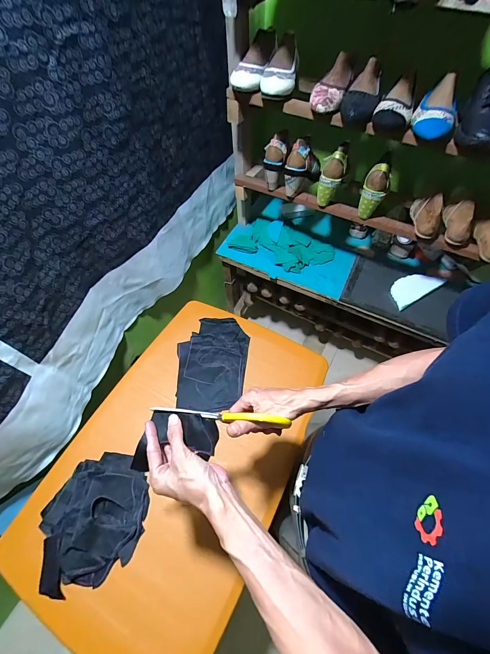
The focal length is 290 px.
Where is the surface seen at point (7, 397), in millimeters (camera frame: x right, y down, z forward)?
(-481, 143, 579)

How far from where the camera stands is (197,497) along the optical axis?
360mm

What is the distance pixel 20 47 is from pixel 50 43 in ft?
0.152

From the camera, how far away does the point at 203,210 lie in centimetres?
105.7

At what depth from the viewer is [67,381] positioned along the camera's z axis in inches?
29.08

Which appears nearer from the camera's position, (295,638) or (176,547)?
(295,638)

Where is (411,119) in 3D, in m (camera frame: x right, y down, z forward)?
(0.385, -0.481, 0.663)

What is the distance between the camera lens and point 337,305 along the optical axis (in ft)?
3.460

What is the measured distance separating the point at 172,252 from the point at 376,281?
0.744 metres

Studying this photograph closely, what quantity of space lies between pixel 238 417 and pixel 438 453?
25.9cm

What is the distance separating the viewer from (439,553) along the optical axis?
17.2 cm

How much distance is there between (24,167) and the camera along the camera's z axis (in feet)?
1.635

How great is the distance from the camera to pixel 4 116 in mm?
444

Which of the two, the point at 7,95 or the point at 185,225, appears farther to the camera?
the point at 185,225

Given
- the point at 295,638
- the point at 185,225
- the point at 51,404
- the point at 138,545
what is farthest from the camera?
the point at 185,225

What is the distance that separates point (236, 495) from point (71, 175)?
64.8cm

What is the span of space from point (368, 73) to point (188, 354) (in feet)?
2.711

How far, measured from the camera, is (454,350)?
0.265 metres

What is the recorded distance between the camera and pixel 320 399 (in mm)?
439

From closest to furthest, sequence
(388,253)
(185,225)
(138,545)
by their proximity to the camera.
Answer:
(138,545) → (185,225) → (388,253)

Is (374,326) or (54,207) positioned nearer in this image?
(54,207)

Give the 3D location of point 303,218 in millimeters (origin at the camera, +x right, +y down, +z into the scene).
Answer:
(254, -473, 1242)

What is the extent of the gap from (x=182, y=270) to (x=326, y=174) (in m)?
0.563
